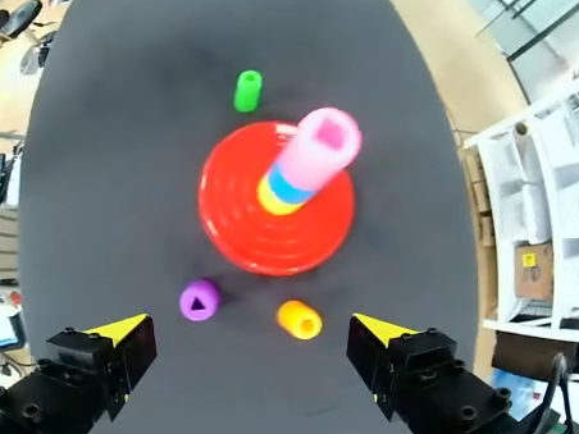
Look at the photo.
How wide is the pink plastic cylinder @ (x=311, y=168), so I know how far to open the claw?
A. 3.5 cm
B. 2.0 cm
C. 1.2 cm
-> A
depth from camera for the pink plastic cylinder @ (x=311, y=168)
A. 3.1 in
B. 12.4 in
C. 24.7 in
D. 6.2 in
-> D
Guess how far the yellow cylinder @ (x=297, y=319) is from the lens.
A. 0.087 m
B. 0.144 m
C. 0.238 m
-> C
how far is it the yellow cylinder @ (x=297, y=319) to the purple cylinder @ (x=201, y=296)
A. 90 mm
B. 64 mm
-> A
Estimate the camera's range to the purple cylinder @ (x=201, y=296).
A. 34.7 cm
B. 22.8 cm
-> B
